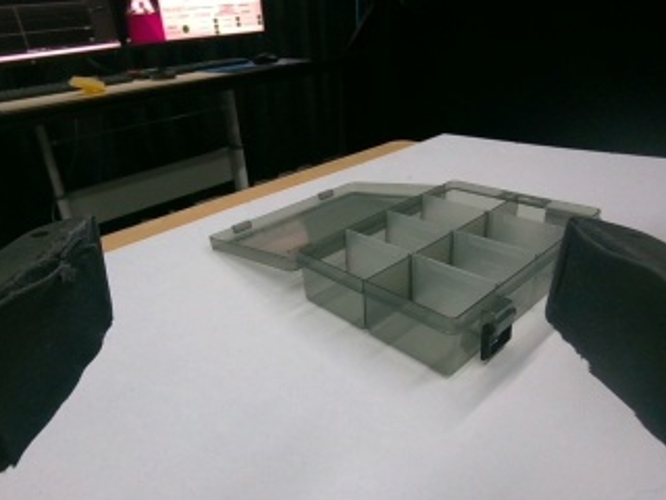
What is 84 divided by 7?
12
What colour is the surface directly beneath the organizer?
White
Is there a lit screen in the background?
Yes, part of a lit screen shows at the top left.
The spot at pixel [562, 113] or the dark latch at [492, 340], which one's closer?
the dark latch at [492, 340]
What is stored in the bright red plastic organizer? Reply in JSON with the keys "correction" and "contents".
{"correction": "The organizer is a see-through grey, not bright red", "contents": "nothing visible"}
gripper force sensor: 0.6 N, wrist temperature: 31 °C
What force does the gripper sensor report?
0.6 N
